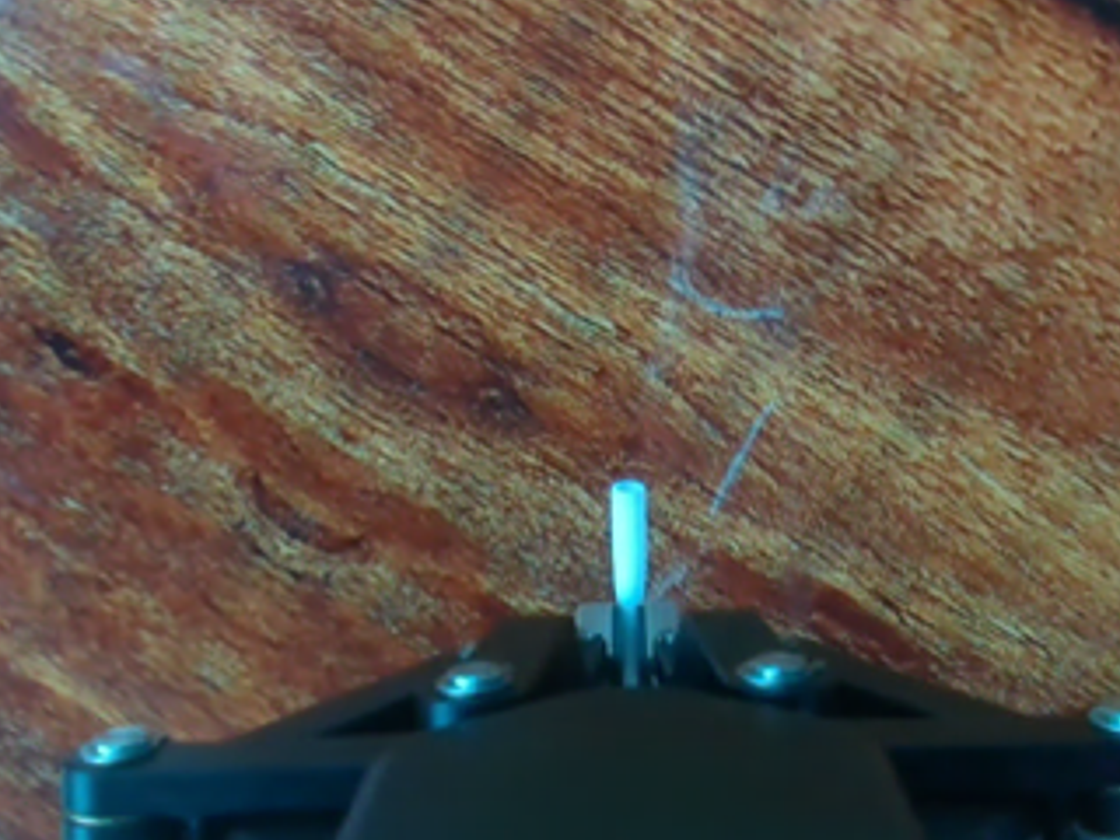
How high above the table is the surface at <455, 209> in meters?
Its height is 0.000m.
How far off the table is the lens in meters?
The camera is at 0.362m.
